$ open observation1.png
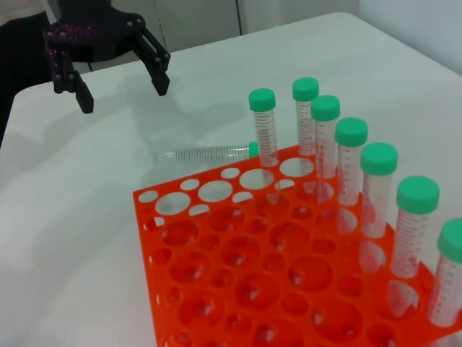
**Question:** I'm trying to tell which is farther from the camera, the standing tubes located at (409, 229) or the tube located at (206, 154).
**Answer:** The tube

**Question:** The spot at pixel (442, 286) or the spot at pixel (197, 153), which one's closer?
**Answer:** The spot at pixel (442, 286)

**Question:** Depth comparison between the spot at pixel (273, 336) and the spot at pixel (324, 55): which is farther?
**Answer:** The spot at pixel (324, 55)

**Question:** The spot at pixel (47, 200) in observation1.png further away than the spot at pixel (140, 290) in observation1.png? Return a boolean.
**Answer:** True

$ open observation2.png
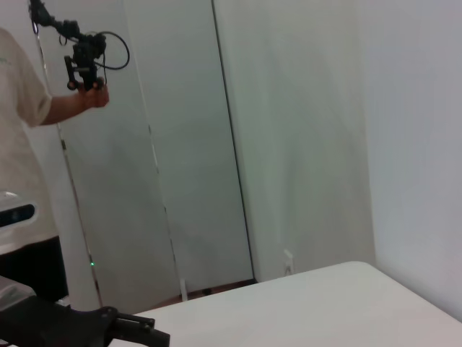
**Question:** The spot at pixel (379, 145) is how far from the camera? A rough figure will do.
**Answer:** 67 centimeters

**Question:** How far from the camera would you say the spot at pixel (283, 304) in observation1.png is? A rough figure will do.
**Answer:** 27 centimeters

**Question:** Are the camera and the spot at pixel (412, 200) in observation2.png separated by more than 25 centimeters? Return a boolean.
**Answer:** True

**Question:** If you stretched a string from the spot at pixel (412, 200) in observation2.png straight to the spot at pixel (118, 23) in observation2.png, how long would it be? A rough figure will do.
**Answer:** 119 centimeters

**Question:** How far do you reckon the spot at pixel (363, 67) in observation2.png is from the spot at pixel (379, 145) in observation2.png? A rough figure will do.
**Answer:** 12 centimeters

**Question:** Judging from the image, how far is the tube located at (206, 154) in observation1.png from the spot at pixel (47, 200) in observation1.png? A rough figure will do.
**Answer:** 18 centimeters

